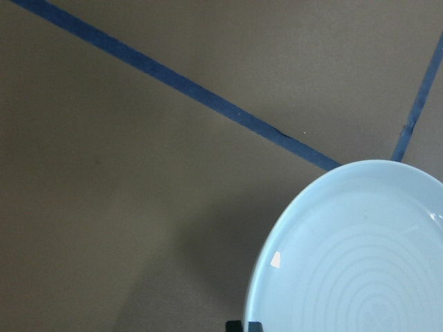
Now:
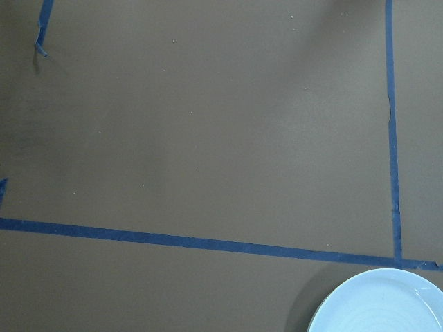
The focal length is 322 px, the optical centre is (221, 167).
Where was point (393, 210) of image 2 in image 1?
[405, 127]
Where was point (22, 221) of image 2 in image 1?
out of view
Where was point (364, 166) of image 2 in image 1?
[395, 53]
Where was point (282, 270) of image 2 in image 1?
[230, 140]
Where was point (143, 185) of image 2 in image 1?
out of view
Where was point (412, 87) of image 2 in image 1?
out of view
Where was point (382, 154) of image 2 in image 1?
[424, 49]
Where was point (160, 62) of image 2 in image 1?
out of view
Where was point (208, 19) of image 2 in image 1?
out of view
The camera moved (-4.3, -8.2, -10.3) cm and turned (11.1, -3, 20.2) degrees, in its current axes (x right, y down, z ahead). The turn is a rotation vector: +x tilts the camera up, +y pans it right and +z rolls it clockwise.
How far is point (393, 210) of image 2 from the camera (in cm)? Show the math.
In image 1: (405, 127)
Lens distortion: small
Corrected for the turn = (405, 127) rotated by (-11.1, 3, -20.2) degrees = (408, 124)
Shift in y = 124 - 210 = -86 px
Pixels from centre = 124 - 167 = -43 px
Depth = (focal length × move down - pixels from centre × move ahead) / shift = (322 × (-8.2) - (-43) × (-10.3)) / (-86) = (-2640.4 - 442.9) / (-86) = -3083.3 / (-86) = 35.9 cm
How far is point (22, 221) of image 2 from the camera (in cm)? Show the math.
In image 1: out of view, so can't triangulate
Depth by eye ≈ 28.8 cm
